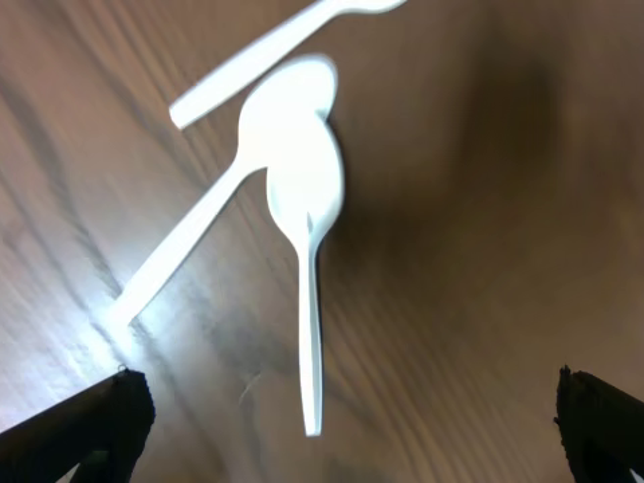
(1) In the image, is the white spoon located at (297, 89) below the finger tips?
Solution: no
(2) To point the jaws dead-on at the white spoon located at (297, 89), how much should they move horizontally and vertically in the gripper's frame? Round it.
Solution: left by 3 cm / up by 4 cm
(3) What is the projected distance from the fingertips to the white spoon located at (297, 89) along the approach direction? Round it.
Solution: 16 cm
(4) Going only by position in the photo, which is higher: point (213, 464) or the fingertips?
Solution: the fingertips
